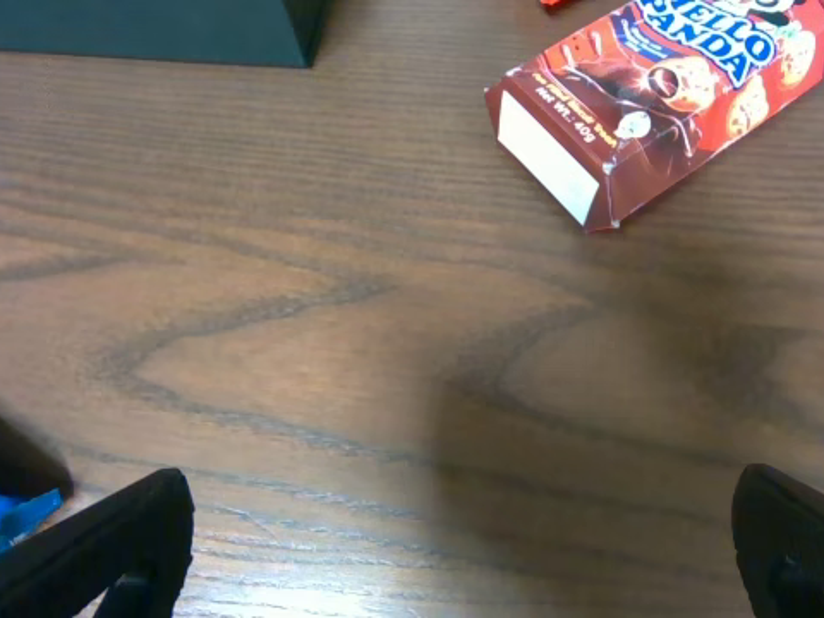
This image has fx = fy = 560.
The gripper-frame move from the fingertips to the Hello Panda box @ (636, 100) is 0.065 meters right, 0.056 meters up and 0.140 meters forward.
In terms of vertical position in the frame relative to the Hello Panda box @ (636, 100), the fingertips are further down.
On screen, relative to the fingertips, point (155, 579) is lower.
